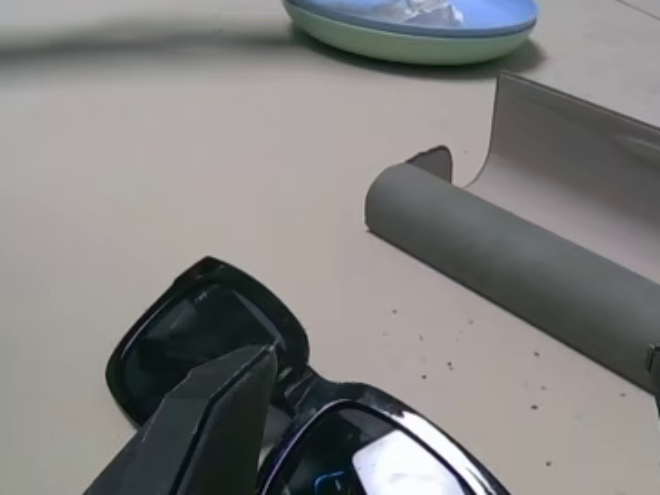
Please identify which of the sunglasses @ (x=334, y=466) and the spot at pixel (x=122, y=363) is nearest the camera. The sunglasses @ (x=334, y=466) is closer to the camera.
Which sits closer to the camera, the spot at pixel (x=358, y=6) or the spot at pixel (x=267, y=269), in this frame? The spot at pixel (x=267, y=269).
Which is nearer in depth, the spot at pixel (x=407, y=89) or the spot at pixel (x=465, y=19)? The nearer one is the spot at pixel (x=407, y=89).
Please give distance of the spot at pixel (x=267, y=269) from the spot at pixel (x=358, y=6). Roughly 14 inches in a straight line.
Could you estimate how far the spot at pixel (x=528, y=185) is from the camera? It's about 13 inches away.
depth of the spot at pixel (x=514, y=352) The camera is 9 inches from the spot at pixel (x=514, y=352).
